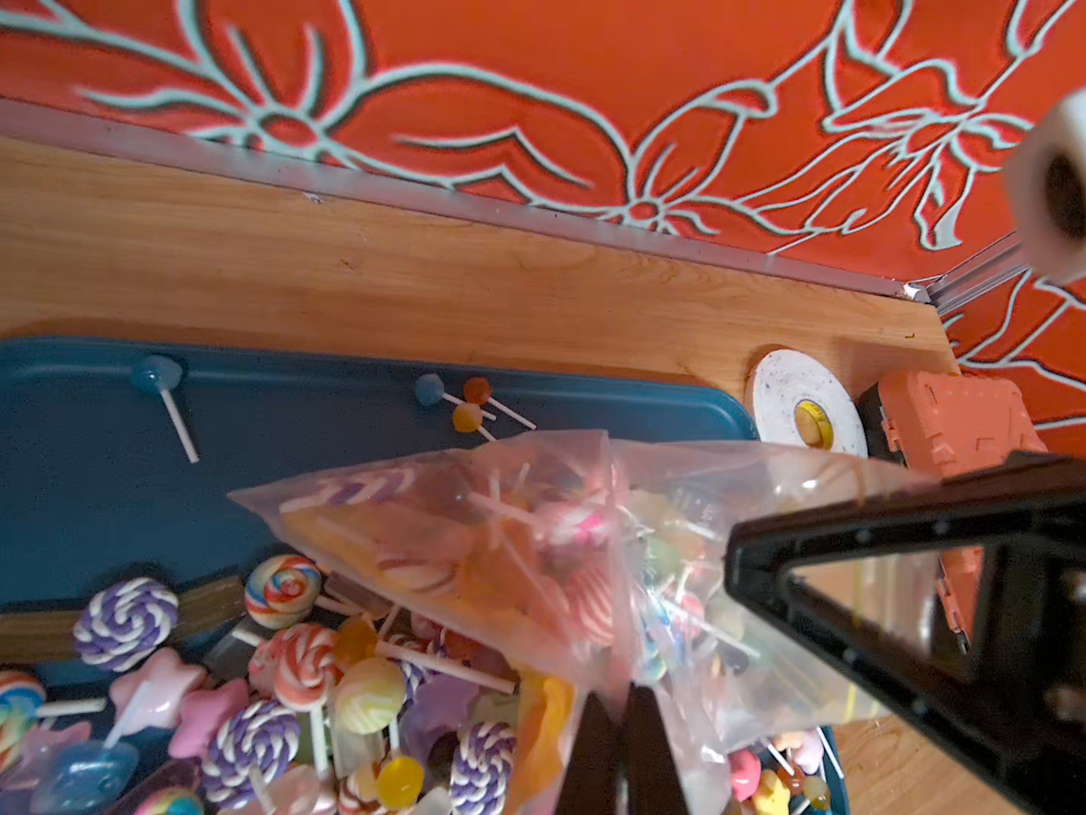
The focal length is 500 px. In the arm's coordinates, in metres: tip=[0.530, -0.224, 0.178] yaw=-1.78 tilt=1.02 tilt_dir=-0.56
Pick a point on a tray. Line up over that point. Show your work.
Tray: pixel (85, 463)
Where the gripper would land: (476, 705)
Error right in the image ≈ -0.140 m
Error up in the image ≈ 0.075 m
Image right, in the arm's axes = (cos(yaw), sin(yaw)) = (cos(-1.78), sin(-1.78)) = (-0.208, -0.978)
Image up, in the arm's axes = (-sin(yaw), cos(yaw)) = (0.978, -0.208)
Move = error right × image right + error up × image up = -0.140 × (-0.208, -0.978) + 0.075 × (0.978, -0.208) = (0.102, 0.121) m
Goal = tip + move = (0.530, -0.224) + (0.102, 0.121) = (0.632, -0.103) m
Length of the move = √(0.102² + 0.121²) = 0.158 m
Already lined up (within 0.02 m)? 0.158 ≥ 0.02, so no
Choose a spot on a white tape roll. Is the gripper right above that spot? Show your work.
White tape roll: pixel (810, 405)
Where the gripper would land: (476, 705)
Error right in the image ≈ 0.252 m
Error up in the image ≈ 0.196 m
Image right, in the arm's axes = (cos(yaw), sin(yaw)) = (cos(-1.78), sin(-1.78)) = (-0.208, -0.978)
Image up, in the arm's axes = (-sin(yaw), cos(yaw)) = (0.978, -0.208)
Move = error right × image right + error up × image up = 0.252 × (-0.208, -0.978) + 0.196 × (0.978, -0.208) = (0.139, -0.287) m
Goal = tip + move = (0.530, -0.224) + (0.139, -0.287) = (0.669, -0.511) m
Length of the move = √(0.139² + (-0.287)²) = 0.319 m
Lined up (within 0.02 m)? 0.319 ≥ 0.02, so no
